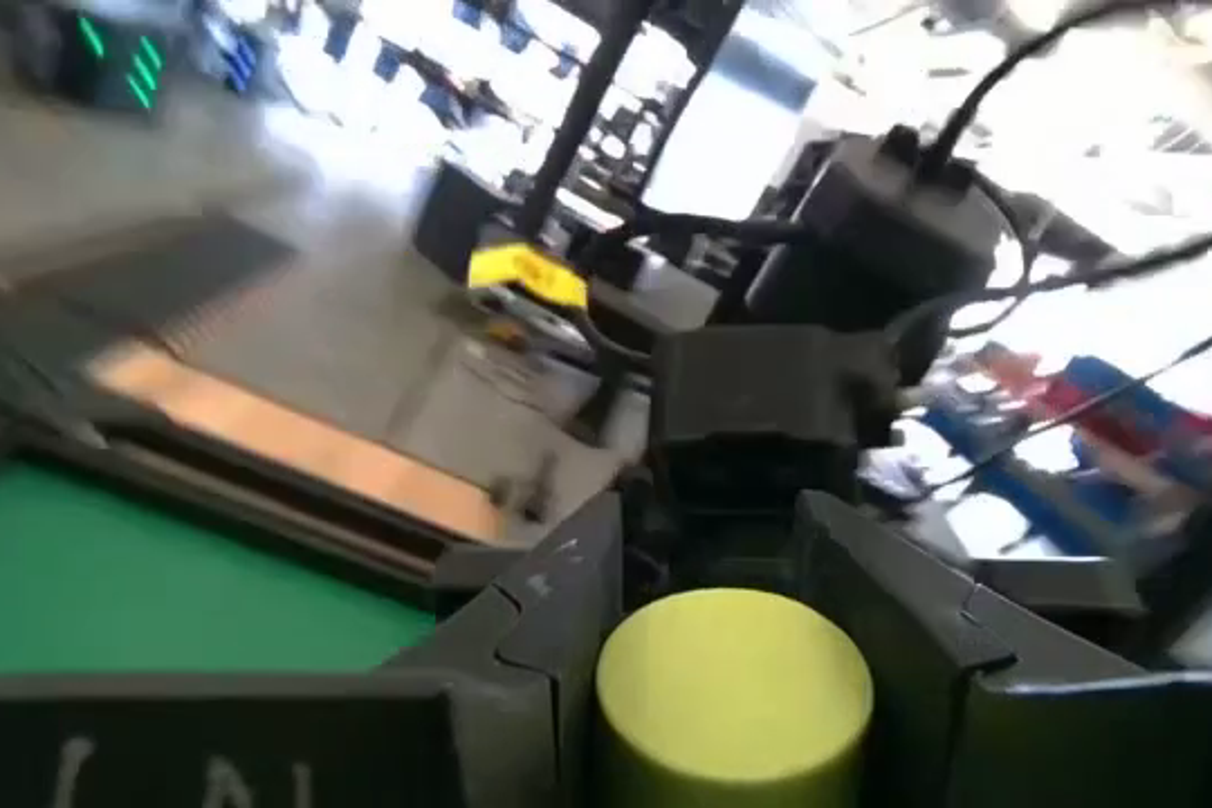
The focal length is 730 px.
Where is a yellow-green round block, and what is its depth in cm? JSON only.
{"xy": [735, 696], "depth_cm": 7.3}
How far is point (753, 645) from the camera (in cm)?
7.9
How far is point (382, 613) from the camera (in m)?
0.43
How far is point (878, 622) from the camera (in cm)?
7.5
